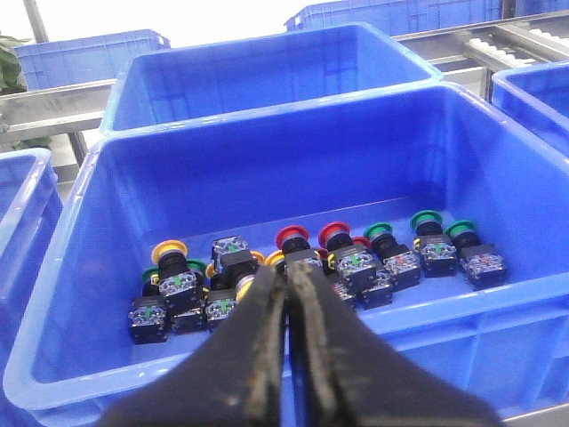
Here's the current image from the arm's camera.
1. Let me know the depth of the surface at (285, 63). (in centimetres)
about 79.9 centimetres
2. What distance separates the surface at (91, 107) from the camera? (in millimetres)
about 1111 millimetres
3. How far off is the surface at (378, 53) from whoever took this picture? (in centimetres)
about 71.7 centimetres
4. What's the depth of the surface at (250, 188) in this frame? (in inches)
about 21.7 inches
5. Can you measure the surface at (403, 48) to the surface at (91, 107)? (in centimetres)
about 80.8 centimetres
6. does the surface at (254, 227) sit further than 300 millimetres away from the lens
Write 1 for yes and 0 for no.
1
